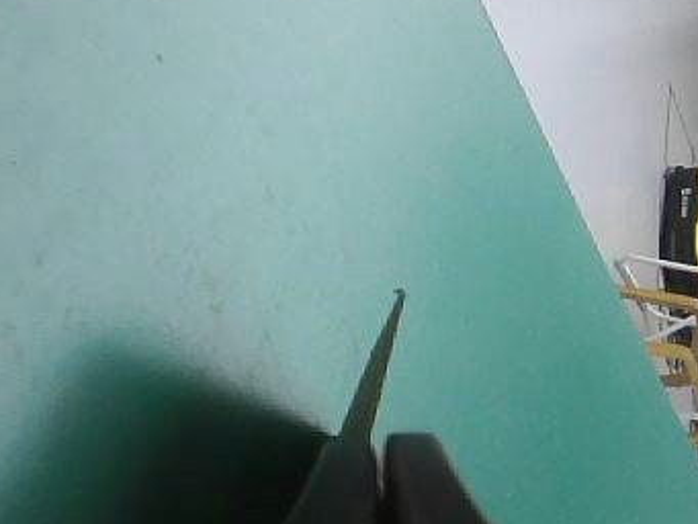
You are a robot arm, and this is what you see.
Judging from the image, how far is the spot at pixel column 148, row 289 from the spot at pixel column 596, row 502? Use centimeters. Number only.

42.7

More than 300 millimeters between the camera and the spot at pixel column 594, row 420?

yes

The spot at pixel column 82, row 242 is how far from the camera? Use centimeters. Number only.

28.0

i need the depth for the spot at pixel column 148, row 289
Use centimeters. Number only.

30.1

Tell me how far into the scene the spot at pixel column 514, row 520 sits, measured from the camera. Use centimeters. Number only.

52.3

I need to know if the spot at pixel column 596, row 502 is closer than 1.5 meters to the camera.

yes

